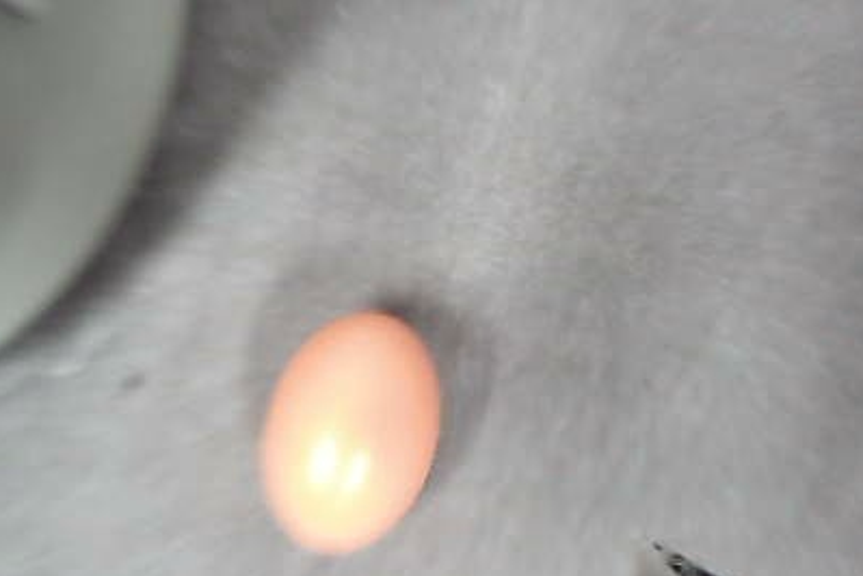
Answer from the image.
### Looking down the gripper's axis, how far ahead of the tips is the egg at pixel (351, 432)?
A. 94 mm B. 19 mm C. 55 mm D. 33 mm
A. 94 mm

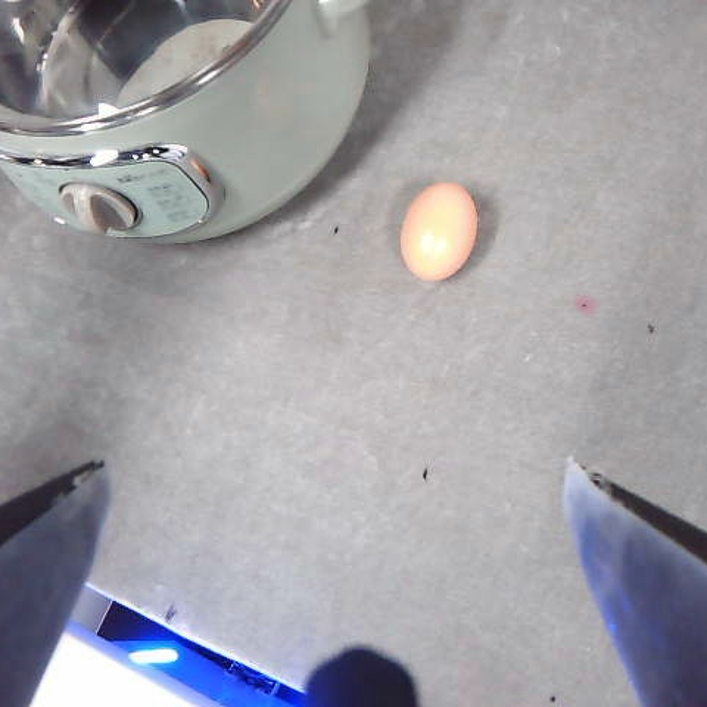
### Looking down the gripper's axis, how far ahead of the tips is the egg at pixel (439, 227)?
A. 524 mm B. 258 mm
B. 258 mm

